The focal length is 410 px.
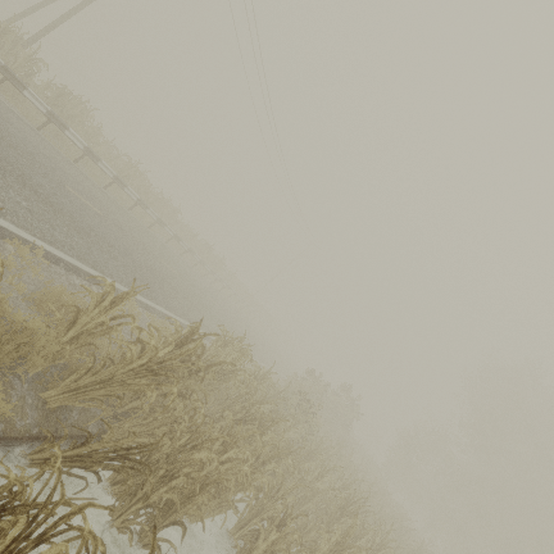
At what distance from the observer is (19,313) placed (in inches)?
180

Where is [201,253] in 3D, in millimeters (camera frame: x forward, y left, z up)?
(29151, 5401, 1852)

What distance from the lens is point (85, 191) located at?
12.9 meters

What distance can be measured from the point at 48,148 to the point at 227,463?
37.4 feet

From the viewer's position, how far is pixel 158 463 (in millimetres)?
5487

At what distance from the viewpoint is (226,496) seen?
6786mm

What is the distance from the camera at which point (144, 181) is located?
20.7 m

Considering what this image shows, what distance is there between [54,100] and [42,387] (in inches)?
535

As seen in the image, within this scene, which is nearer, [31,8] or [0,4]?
[31,8]

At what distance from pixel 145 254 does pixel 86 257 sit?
5661mm

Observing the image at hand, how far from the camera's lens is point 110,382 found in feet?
16.6

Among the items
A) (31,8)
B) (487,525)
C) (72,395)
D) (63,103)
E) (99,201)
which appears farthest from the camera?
(487,525)

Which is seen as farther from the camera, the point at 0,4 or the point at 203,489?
the point at 0,4

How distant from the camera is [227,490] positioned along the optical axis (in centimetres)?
637

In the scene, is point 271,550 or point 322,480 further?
point 322,480

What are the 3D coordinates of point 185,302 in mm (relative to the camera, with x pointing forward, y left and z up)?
(15836, 3546, -868)

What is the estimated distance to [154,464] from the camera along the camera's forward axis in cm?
550

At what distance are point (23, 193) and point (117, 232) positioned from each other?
4961 mm

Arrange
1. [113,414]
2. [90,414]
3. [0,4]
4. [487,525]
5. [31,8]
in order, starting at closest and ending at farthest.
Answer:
1. [90,414]
2. [113,414]
3. [31,8]
4. [487,525]
5. [0,4]
